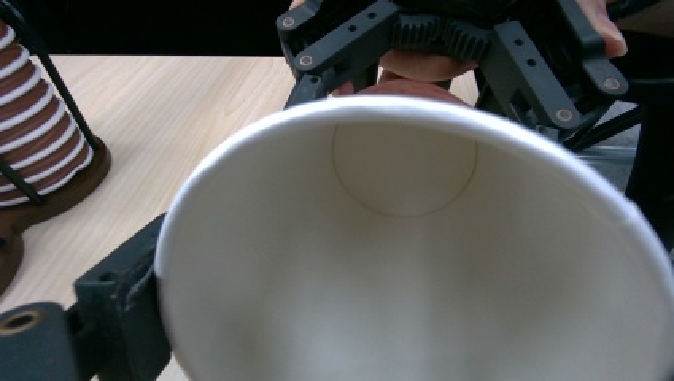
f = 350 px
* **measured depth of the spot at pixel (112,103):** 37.4 cm.
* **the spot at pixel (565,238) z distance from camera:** 6.7 cm.
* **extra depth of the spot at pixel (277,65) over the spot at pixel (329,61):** 28.4 cm.
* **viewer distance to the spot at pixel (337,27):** 13.3 cm.
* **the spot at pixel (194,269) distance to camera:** 6.9 cm.
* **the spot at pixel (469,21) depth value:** 13.8 cm.
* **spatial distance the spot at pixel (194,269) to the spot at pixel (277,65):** 38.5 cm.
